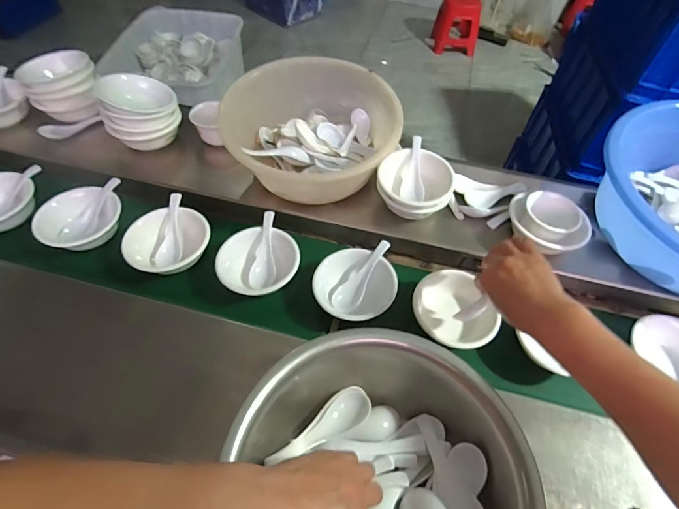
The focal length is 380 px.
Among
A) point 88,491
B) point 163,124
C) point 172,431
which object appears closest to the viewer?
point 88,491

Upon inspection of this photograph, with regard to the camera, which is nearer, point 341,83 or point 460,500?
point 460,500

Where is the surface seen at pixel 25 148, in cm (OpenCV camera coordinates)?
(-57.9, -19.7, 73.6)

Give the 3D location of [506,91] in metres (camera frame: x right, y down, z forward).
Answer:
(1.082, -1.052, 2.408)

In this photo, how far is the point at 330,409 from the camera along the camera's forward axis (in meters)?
0.39

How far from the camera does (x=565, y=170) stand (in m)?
1.05

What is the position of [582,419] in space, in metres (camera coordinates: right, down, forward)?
(0.275, 0.187, 0.420)

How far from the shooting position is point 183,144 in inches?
27.21

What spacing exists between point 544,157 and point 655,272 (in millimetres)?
802

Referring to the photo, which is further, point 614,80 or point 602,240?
point 614,80

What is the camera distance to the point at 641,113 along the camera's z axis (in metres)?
0.51

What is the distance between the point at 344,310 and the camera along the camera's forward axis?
0.53m

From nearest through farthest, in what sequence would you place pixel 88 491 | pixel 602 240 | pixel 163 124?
pixel 88 491
pixel 602 240
pixel 163 124

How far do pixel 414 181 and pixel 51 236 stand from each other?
54.1 centimetres

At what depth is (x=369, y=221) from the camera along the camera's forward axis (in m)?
0.62

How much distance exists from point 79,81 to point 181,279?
0.42 m

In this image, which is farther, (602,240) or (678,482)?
(602,240)

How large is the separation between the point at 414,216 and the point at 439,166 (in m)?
0.09

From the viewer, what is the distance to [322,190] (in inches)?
21.73

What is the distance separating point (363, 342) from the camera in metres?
0.38

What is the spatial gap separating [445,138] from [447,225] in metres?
1.73

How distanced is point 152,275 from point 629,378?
56.2 cm

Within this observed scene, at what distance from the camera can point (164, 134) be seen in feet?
2.17
